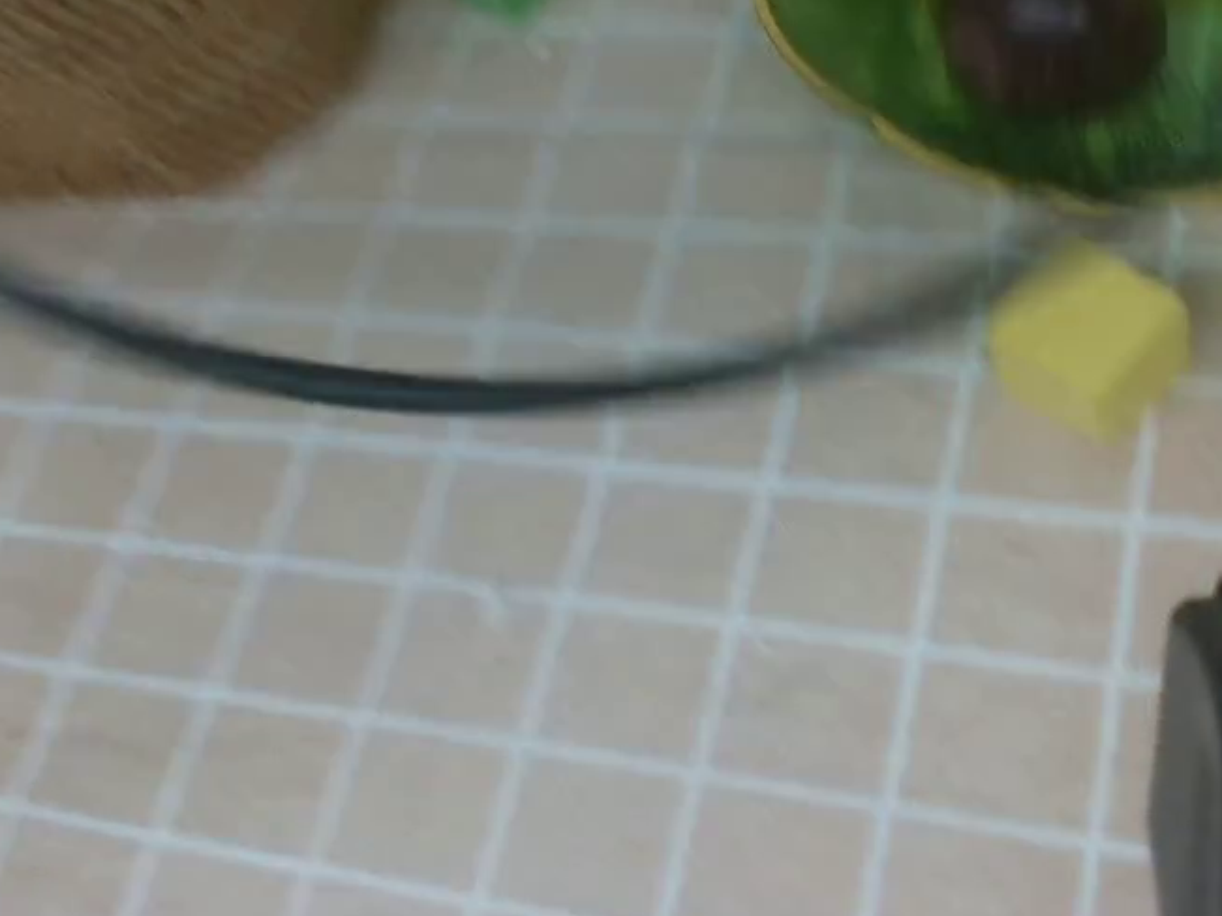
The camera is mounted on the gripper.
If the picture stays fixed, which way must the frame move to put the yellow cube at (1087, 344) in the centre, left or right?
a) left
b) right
b)
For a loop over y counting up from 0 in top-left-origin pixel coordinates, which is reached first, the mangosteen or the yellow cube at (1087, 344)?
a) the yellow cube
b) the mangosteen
b)
